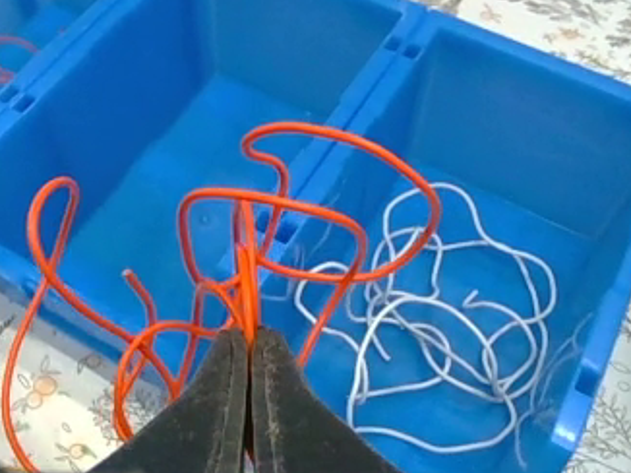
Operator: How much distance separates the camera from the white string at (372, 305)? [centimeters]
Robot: 44.0
